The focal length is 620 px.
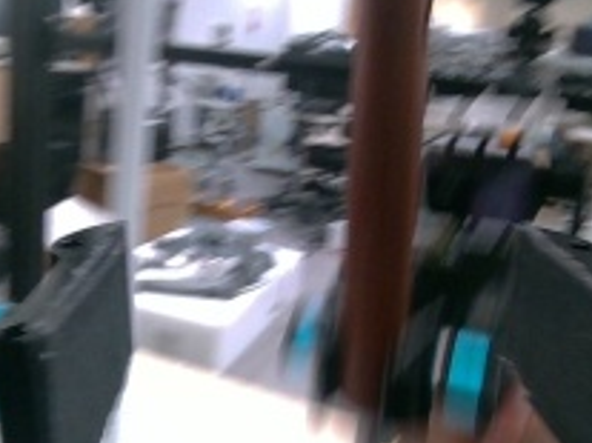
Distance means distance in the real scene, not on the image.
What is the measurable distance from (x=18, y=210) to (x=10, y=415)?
143.1 centimetres

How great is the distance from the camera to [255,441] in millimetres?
590

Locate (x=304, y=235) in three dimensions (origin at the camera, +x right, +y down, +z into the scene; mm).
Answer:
(43, 86, 3653)

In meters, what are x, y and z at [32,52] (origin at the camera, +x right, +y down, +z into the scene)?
(-0.563, -0.360, 1.292)

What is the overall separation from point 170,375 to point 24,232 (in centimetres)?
84.8

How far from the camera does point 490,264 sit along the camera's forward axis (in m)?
0.216

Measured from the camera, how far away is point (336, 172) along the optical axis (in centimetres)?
462.5

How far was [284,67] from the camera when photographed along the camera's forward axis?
1158 millimetres

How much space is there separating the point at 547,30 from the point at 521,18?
0.138 feet

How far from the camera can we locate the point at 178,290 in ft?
6.675

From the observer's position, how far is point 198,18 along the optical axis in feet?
15.325

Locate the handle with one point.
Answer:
(387, 152)

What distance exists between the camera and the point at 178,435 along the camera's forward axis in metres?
0.578

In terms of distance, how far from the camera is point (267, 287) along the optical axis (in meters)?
2.204
